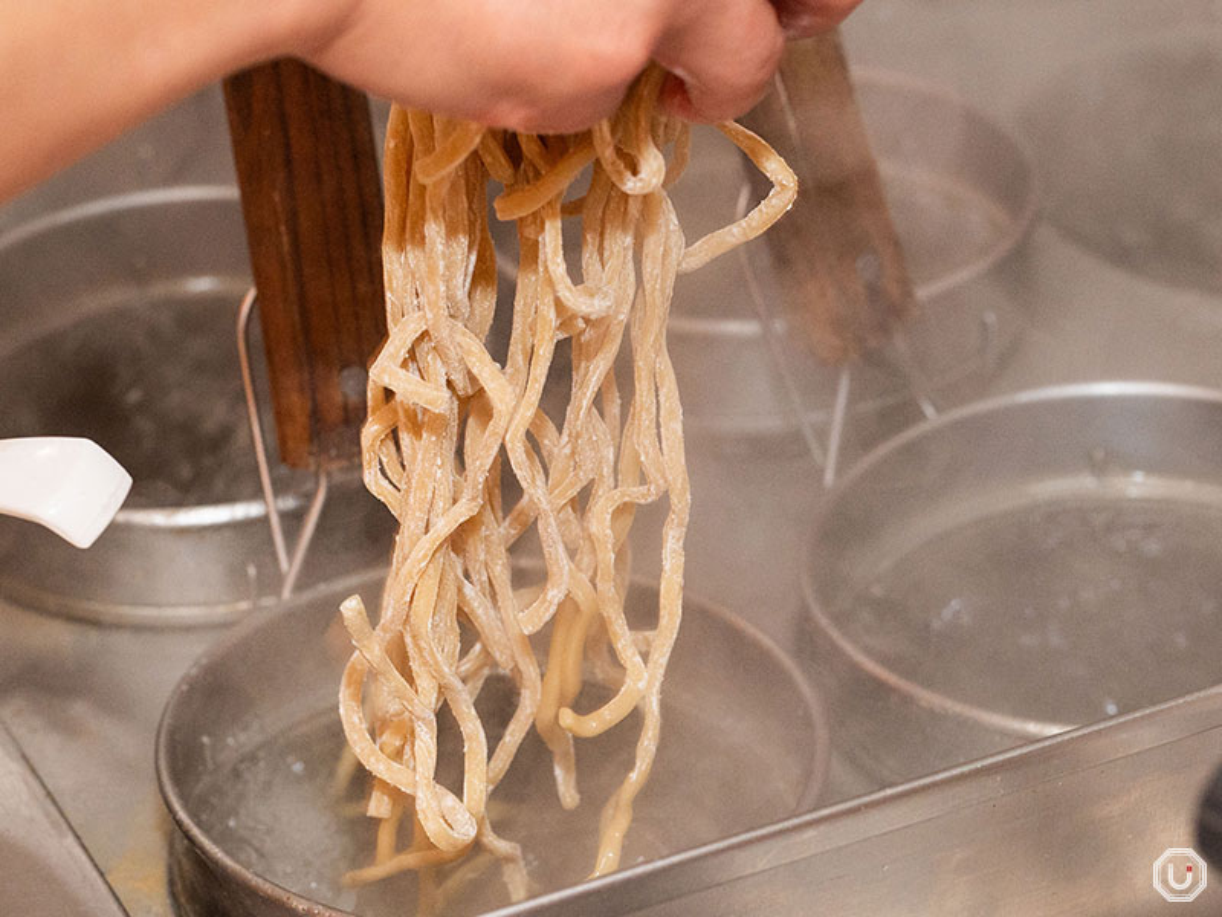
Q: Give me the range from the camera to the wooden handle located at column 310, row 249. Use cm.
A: 59.5
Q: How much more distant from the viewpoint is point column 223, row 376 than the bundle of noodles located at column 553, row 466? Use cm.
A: 20.8
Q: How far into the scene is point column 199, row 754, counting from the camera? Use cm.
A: 56.5
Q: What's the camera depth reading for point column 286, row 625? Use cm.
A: 57.4
